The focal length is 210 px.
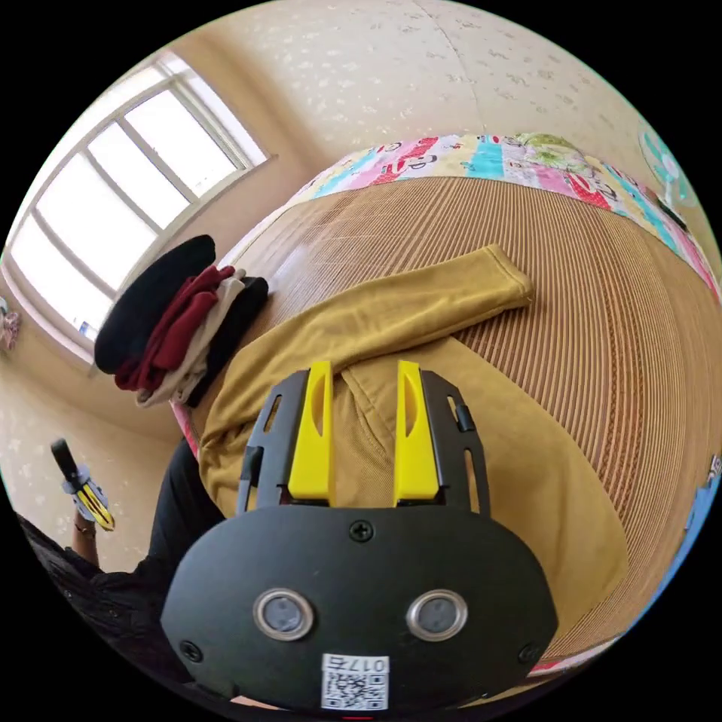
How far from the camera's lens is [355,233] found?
1.240 ft

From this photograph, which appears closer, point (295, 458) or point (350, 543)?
point (350, 543)

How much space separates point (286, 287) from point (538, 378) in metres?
0.406

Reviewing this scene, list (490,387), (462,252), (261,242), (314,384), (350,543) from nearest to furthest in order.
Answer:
(350,543)
(314,384)
(490,387)
(462,252)
(261,242)

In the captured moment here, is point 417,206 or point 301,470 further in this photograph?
point 417,206

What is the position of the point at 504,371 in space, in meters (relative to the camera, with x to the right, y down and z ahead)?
(0.130, 0.008, 0.167)

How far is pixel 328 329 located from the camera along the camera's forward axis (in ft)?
0.779

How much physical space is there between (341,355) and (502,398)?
15.0cm

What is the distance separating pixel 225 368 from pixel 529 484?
17.10 inches

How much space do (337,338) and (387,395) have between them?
0.281ft

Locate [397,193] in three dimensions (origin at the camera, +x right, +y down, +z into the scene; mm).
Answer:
(89, -405, 420)

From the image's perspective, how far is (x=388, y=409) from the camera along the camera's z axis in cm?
17.6

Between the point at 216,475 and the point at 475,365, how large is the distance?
1.008 feet

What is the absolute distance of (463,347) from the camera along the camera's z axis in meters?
0.182

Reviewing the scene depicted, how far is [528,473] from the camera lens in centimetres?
11.4

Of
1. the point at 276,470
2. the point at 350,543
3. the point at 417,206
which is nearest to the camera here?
the point at 350,543

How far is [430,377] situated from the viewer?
4.06 inches

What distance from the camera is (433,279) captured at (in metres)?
0.228

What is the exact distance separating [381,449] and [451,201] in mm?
446

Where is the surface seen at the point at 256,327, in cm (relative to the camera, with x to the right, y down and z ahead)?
(-18.6, -6.1, 35.1)

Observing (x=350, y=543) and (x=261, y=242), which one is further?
(x=261, y=242)

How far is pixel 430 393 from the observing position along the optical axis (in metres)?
0.094

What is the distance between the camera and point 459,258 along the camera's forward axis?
0.227m
